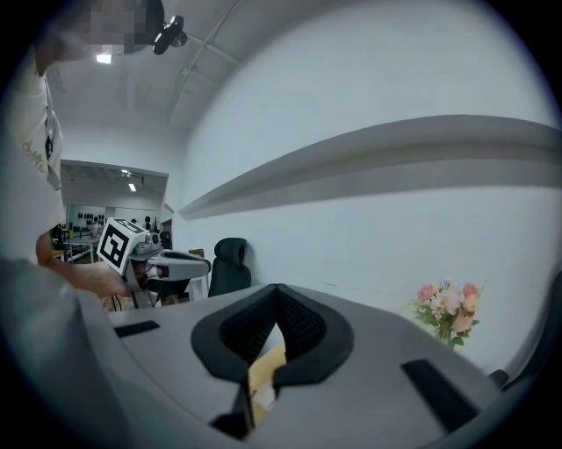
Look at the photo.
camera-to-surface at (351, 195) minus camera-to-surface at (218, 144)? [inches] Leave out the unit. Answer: -17.6
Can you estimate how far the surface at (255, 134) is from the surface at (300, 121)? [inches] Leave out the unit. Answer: 11.1
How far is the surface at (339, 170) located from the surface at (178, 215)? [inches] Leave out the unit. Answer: 96.1
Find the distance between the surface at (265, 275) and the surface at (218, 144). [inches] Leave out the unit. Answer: 40.6
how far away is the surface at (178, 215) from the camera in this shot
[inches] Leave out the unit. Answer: 76.2
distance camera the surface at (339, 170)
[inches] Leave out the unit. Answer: 19.4
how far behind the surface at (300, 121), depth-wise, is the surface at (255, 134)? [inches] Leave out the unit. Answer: 7.1
